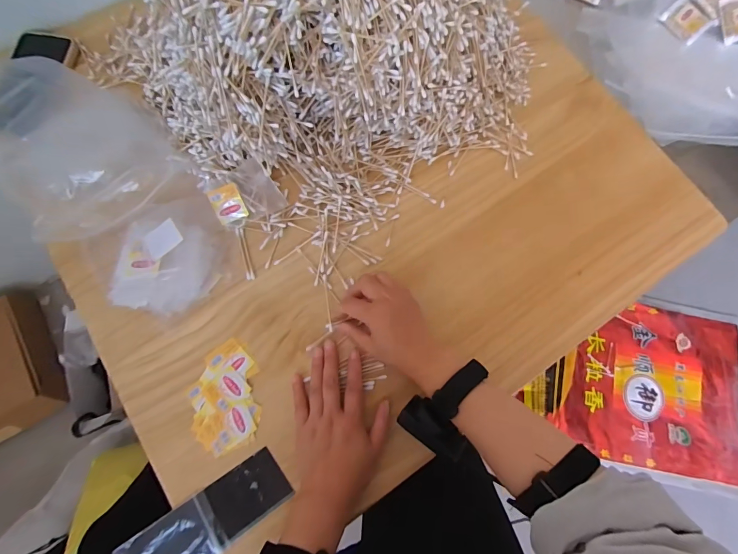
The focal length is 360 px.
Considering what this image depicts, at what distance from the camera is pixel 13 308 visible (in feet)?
3.167

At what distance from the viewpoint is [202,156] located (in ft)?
1.512

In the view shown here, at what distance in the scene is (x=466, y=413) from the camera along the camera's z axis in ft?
1.130

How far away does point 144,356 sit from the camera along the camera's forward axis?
430 mm

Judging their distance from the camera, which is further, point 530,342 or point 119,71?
point 119,71

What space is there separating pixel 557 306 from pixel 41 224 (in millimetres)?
631

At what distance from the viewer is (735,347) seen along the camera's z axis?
3.130 feet

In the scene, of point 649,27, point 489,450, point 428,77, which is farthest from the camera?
point 649,27

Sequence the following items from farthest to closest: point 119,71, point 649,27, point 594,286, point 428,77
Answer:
point 649,27 → point 119,71 → point 594,286 → point 428,77

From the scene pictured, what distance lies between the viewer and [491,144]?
1.641ft

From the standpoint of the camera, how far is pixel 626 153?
50.0 cm

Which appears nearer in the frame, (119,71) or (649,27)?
(119,71)

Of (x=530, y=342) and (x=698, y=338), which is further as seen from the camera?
(x=698, y=338)

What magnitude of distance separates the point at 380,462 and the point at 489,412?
5.61 inches

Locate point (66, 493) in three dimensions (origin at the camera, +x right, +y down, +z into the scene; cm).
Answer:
(-71.6, 51.2, 89.5)

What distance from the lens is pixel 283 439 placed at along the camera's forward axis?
413 millimetres

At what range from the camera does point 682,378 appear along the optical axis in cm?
93.8

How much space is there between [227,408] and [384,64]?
16.79 inches

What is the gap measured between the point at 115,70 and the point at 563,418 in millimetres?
1143

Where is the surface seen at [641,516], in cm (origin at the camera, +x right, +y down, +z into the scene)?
(18.4, 16.1, 23.7)

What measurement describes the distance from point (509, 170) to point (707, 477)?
39.80 inches

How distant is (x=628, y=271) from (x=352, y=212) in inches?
14.86

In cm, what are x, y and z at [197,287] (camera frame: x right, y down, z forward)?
(-20.8, 1.1, 44.4)
